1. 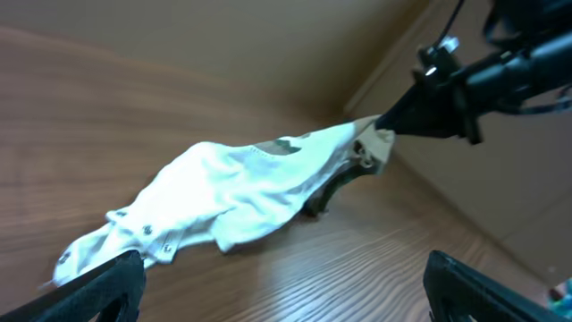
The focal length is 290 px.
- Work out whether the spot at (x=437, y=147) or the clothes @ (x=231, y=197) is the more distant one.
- The spot at (x=437, y=147)
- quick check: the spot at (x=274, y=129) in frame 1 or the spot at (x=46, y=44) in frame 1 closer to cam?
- The spot at (x=46, y=44) in frame 1
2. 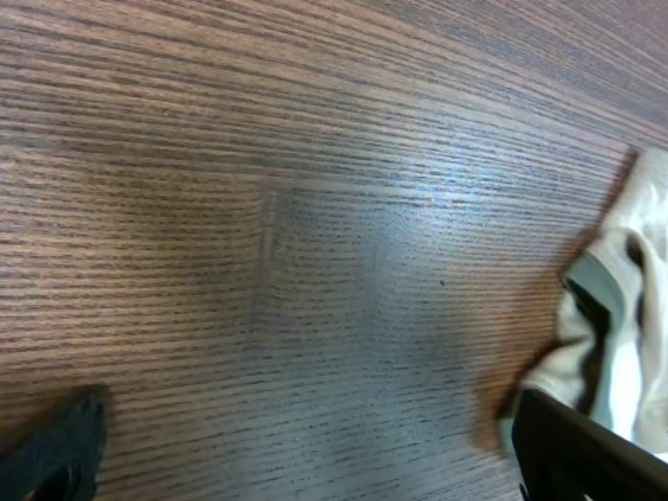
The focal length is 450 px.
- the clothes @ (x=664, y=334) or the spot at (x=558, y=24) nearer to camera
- The spot at (x=558, y=24)
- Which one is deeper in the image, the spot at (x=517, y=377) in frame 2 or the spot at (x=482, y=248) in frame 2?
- The spot at (x=517, y=377) in frame 2
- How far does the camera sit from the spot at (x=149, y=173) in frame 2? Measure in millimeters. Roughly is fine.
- 94mm
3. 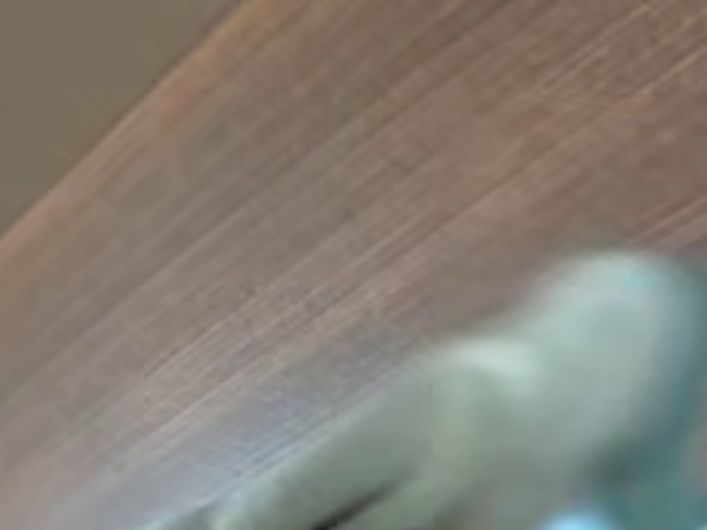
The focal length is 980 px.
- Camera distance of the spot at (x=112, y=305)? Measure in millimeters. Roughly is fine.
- 478mm
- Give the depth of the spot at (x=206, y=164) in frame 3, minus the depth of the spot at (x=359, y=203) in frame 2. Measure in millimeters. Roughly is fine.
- 333mm
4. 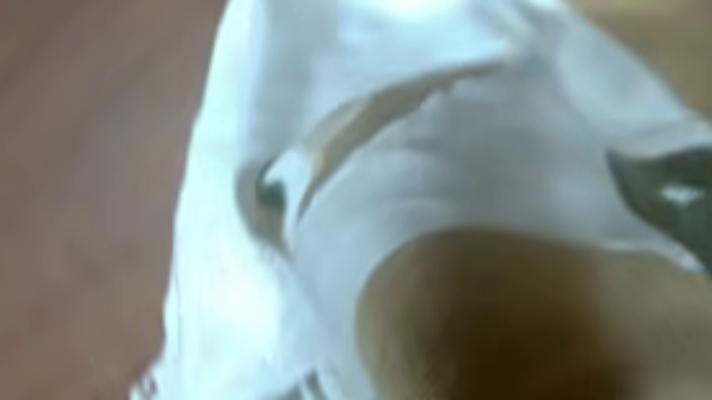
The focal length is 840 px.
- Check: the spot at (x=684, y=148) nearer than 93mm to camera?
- No
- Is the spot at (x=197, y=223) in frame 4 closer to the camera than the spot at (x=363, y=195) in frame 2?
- No
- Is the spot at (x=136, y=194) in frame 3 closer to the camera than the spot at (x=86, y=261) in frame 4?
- No
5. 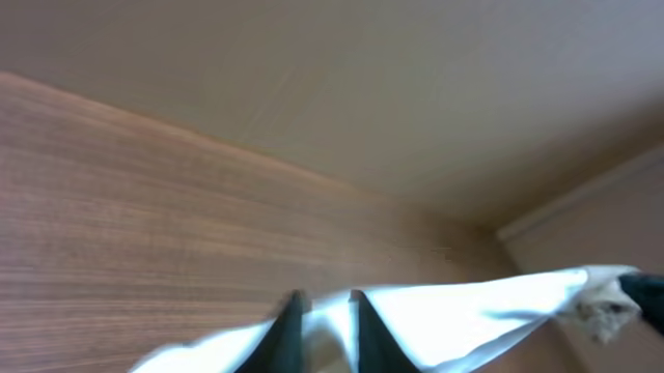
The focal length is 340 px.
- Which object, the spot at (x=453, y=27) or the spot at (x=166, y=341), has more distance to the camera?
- The spot at (x=453, y=27)
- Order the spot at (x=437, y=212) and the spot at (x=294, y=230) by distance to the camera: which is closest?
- The spot at (x=294, y=230)
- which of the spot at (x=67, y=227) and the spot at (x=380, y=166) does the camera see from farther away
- The spot at (x=380, y=166)
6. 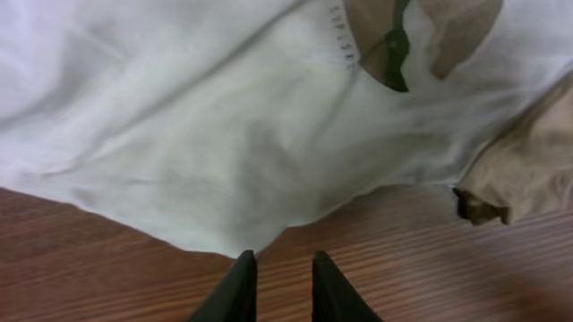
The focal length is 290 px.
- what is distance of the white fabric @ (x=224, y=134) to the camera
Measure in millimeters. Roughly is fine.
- 138mm
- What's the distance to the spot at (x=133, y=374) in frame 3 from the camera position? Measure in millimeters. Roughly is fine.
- 459mm
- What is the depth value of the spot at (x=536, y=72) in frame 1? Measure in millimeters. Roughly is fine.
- 265mm
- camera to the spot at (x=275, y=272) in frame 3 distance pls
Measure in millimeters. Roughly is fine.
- 419mm
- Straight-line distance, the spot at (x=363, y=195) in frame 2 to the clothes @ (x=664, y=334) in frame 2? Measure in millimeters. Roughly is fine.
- 172mm
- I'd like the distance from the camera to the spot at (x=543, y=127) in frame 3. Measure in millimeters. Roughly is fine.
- 358mm
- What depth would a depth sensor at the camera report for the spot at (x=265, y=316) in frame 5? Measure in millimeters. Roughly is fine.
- 331mm
